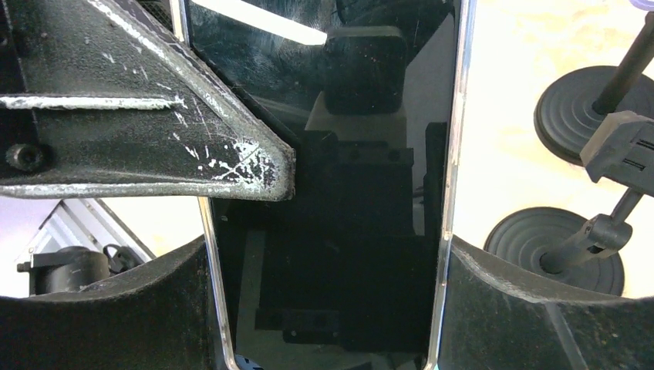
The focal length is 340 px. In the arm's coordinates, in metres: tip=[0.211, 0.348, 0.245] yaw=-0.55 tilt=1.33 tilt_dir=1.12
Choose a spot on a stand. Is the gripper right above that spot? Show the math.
Stand: pixel (571, 112)
Spot straight below the gripper: (329, 224)
Error right in the image ~ 0.180 m
Error up in the image ~ 0.162 m
Image right, in the arm's axes = (cos(yaw), sin(yaw)) = (cos(-0.55), sin(-0.55)) = (0.853, -0.523)
Image up, in the arm's axes = (-sin(yaw), cos(yaw)) = (0.523, 0.853)
Move = error right * image right + error up * image up = 0.180 * (0.853, -0.523) + 0.162 * (0.523, 0.853) = (0.238, 0.044) m
Target = tip + move = (0.211, 0.348) + (0.238, 0.044) = (0.449, 0.392) m
Length of the move = sqrt(0.238**2 + 0.044**2) = 0.242 m
Lined up (within 0.02 m)? 0.242 >= 0.02, so no
